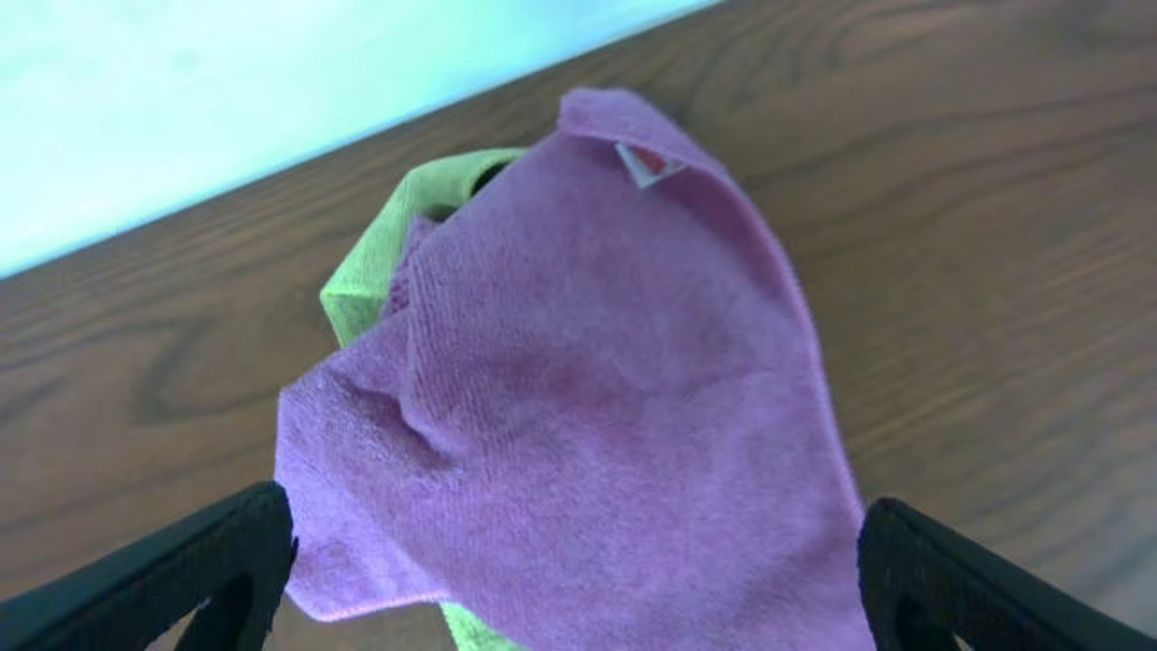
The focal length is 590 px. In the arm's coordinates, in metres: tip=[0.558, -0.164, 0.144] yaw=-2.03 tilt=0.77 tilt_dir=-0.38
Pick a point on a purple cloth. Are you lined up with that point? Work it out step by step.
Purple cloth: at (564, 463)
Going straight down, the gripper lands at: (598, 534)
Error right in the picture ≈ -0.011 m
Error up in the picture ≈ 0.022 m
Picture right, in the arm's axes = (cos(yaw), sin(yaw)) = (cos(-2.03), sin(-2.03)) = (-0.443, -0.896)
Picture up, in the arm's axes = (-sin(yaw), cos(yaw)) = (0.896, -0.443)
Move = error right × picture right + error up × picture up = -0.011 × (-0.443, -0.896) + 0.022 × (0.896, -0.443) = (0.025, 0.000) m
New position = tip + move = (0.558, -0.164) + (0.025, 0.000) = (0.583, -0.164) m
Distance to move = √(0.025² + 0.000²) = 0.025 m
Lined up (within 0.02 m)? 0.025 ≥ 0.02, so no
